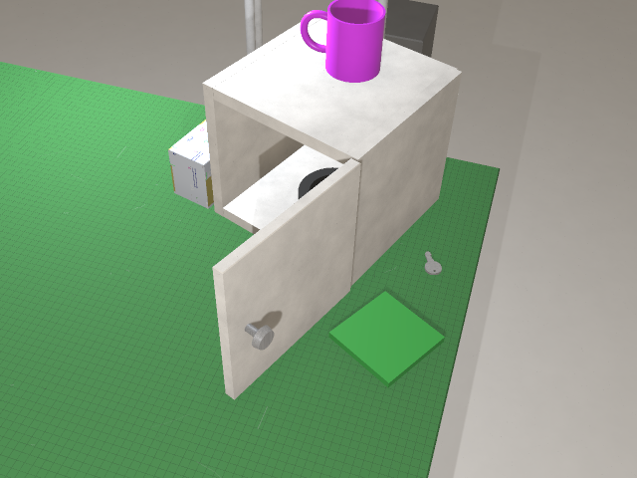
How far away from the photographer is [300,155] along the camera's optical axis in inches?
47.00

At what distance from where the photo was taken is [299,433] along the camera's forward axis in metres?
0.867

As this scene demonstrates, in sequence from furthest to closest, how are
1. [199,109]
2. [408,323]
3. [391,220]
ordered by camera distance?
[199,109] > [391,220] > [408,323]

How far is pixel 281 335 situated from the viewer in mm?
911

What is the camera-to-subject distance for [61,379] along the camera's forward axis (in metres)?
0.910

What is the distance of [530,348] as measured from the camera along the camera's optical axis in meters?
1.825

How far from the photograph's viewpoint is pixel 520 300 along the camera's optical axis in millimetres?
1931

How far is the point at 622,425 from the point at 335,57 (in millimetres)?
1159

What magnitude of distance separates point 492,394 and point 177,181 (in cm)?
95.6

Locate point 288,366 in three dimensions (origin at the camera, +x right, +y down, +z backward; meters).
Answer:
(-0.037, 0.156, -0.932)

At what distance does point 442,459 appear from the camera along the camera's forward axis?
1.611 metres

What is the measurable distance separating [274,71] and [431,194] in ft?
0.988

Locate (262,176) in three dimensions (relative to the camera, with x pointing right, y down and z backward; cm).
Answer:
(-8.5, -9.4, -115.3)

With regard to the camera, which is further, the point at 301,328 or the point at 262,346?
the point at 301,328

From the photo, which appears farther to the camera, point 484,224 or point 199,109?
point 199,109

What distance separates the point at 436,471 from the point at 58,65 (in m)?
1.887

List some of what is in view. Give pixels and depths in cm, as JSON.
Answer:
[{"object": "mug", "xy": [349, 40], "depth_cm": 93.5}]

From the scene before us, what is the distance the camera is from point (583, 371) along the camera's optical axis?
5.839 feet
